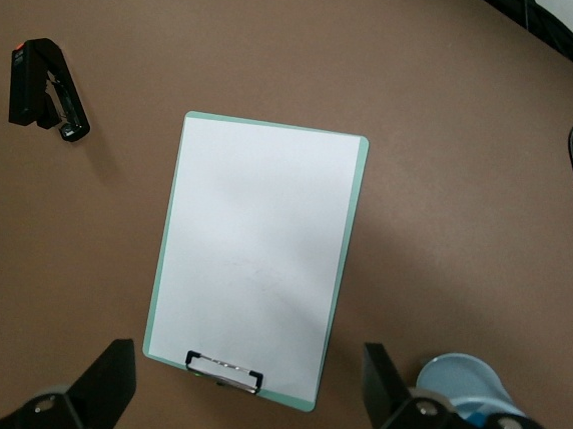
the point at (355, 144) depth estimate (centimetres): 42
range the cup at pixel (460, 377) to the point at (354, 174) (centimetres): 22
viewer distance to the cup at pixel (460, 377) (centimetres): 34
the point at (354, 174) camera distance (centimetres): 42
